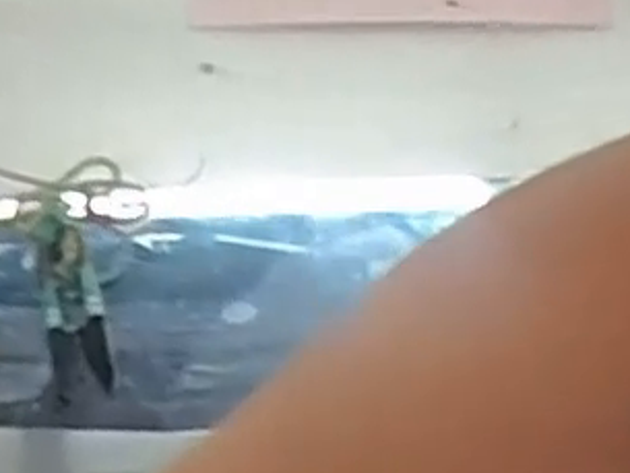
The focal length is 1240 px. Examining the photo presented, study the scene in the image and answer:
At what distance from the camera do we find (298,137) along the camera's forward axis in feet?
2.132

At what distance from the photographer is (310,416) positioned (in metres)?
0.289

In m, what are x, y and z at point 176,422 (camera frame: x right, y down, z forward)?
(-0.048, 0.065, 0.437)

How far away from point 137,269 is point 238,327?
0.059 meters

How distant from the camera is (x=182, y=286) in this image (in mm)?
499

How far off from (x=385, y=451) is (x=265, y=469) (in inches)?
1.15

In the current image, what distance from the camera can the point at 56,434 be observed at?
1.391 feet

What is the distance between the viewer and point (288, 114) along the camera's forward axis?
0.655m

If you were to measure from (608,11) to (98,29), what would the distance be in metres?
0.305

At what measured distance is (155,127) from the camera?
67.1 centimetres

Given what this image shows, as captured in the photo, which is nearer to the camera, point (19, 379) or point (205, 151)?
point (19, 379)

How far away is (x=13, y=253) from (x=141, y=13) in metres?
0.290

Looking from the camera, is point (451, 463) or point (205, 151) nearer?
point (451, 463)

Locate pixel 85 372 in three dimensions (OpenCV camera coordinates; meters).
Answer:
(-0.083, 0.050, 0.456)

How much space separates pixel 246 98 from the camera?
671mm

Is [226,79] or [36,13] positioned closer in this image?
[226,79]

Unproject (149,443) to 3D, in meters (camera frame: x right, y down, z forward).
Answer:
(-0.056, 0.070, 0.424)

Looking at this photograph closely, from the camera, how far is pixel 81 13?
30.06 inches

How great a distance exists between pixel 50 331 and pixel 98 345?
0.80 inches

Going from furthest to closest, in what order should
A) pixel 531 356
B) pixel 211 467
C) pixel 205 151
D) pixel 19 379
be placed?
pixel 205 151
pixel 19 379
pixel 531 356
pixel 211 467

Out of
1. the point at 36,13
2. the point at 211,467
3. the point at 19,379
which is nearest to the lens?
the point at 211,467

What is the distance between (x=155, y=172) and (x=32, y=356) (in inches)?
8.04

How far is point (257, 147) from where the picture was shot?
0.653 m
